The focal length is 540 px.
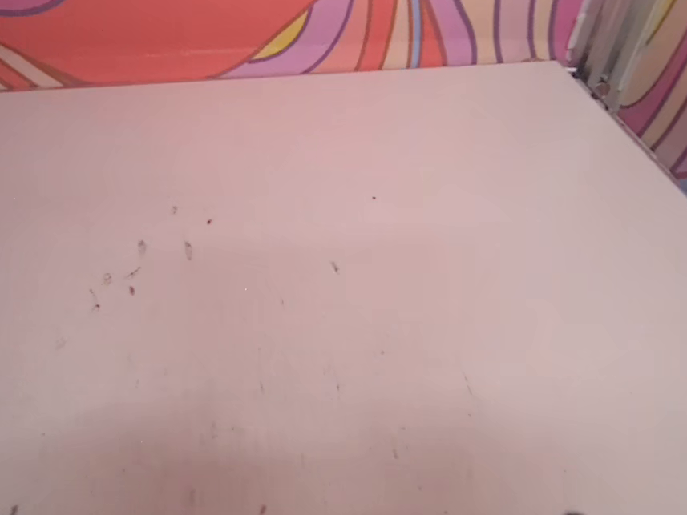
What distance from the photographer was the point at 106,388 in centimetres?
21.1

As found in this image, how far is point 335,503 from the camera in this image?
19.0 cm

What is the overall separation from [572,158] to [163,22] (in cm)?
29.7

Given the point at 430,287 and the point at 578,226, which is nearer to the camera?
the point at 430,287

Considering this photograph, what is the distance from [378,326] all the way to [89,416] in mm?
124

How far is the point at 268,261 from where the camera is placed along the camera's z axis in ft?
0.872

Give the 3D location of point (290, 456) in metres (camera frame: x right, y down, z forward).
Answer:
(-0.021, 0.068, 0.200)

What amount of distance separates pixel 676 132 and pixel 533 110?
99 millimetres

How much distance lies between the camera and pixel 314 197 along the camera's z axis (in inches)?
11.91

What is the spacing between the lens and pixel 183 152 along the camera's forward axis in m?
0.323

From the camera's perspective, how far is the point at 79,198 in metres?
0.288

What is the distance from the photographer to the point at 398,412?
216 mm

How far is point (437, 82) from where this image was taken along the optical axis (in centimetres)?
40.4

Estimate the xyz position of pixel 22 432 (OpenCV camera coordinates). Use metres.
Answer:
(-0.122, 0.061, 0.195)

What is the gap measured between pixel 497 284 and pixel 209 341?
0.139 meters

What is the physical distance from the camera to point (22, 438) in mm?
193

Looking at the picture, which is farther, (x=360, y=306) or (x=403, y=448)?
(x=360, y=306)

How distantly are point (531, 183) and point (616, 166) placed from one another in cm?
6.2

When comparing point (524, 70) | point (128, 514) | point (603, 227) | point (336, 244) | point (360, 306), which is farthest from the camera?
point (524, 70)

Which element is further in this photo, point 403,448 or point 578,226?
point 578,226

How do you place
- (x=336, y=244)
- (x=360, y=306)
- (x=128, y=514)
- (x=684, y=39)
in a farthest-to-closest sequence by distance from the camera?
(x=684, y=39)
(x=336, y=244)
(x=360, y=306)
(x=128, y=514)

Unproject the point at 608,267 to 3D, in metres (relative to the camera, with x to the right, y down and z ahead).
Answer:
(0.132, 0.004, 0.285)

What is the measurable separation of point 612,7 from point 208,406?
1.301 feet
